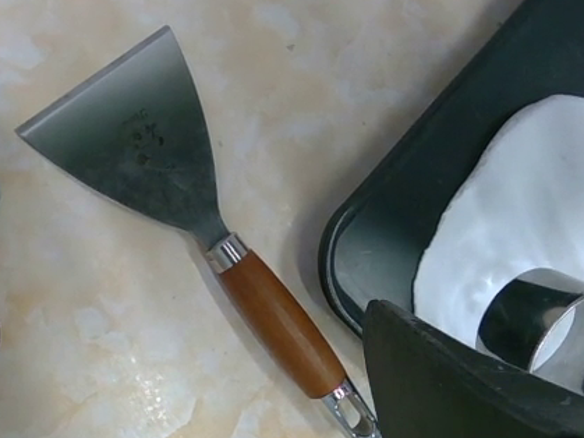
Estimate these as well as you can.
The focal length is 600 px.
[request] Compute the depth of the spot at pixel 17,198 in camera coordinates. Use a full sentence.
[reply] The spot at pixel 17,198 appears at a camera distance of 262 millimetres.
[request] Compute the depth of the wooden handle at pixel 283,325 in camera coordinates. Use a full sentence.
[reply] The wooden handle at pixel 283,325 appears at a camera distance of 284 millimetres.
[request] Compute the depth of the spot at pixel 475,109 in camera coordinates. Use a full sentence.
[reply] The spot at pixel 475,109 appears at a camera distance of 361 millimetres.
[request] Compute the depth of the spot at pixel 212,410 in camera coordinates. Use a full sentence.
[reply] The spot at pixel 212,410 appears at a camera distance of 296 millimetres.
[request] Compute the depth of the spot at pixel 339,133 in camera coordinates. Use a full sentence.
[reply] The spot at pixel 339,133 appears at a camera distance of 328 millimetres.
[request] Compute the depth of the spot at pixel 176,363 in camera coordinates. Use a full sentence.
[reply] The spot at pixel 176,363 appears at a camera distance of 289 millimetres.
